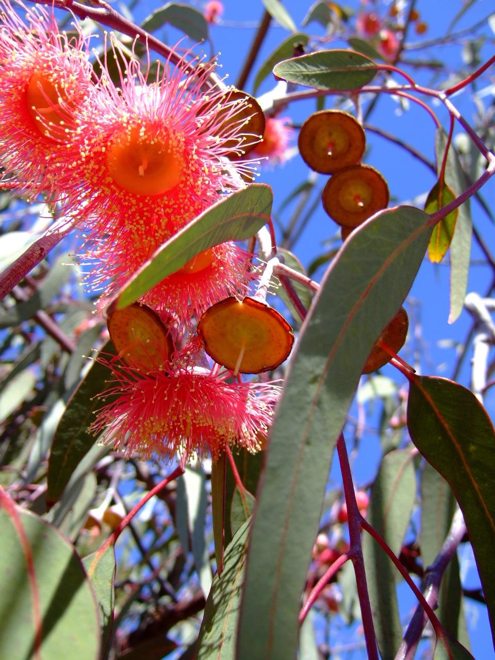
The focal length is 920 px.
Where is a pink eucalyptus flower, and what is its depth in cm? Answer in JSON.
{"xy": [157, 178], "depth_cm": 16.9}
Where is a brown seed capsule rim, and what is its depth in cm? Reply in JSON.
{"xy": [233, 347], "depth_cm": 15.6}
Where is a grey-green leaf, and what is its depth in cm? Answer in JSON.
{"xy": [461, 226], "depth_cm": 21.3}
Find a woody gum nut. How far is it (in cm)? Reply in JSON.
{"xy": [390, 340], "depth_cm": 16.7}
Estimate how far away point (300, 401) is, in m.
0.129
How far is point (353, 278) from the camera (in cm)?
14.0
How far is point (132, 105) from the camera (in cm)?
17.3
